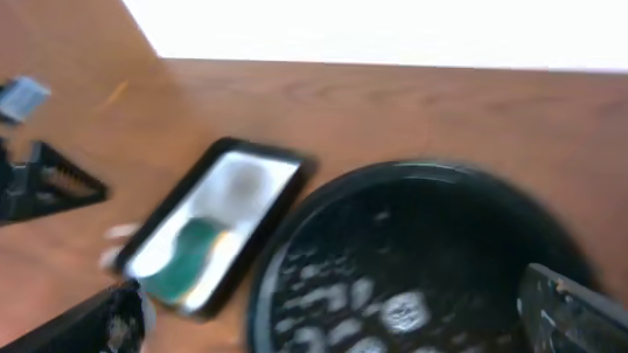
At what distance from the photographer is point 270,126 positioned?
0.69 metres

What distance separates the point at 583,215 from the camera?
40.4cm

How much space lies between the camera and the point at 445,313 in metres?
0.38

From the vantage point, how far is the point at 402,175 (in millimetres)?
504

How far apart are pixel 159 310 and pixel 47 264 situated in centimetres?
28.2

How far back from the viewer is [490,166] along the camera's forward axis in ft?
1.59

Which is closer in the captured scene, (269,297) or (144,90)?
(269,297)

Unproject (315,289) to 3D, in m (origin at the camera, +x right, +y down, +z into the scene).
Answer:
(0.002, 0.131, 0.446)

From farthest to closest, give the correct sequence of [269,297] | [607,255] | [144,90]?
1. [144,90]
2. [269,297]
3. [607,255]

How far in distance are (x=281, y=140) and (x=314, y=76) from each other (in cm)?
17.9

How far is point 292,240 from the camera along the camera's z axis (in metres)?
0.50

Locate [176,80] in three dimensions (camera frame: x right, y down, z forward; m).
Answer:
(-0.347, -0.244, 0.955)

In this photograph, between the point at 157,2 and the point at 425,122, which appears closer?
the point at 425,122

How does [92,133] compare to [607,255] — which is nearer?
[607,255]

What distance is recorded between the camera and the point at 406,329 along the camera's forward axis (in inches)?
15.12

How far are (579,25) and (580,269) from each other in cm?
33.3

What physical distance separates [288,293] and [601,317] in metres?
0.41

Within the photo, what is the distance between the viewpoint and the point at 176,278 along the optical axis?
49.1 centimetres

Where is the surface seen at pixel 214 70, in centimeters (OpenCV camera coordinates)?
(-24.4, -25.9, 92.3)

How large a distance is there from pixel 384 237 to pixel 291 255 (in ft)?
0.39

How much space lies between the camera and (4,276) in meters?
0.66

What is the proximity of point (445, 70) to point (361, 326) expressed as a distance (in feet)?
1.47

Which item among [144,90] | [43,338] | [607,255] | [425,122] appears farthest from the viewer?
[144,90]
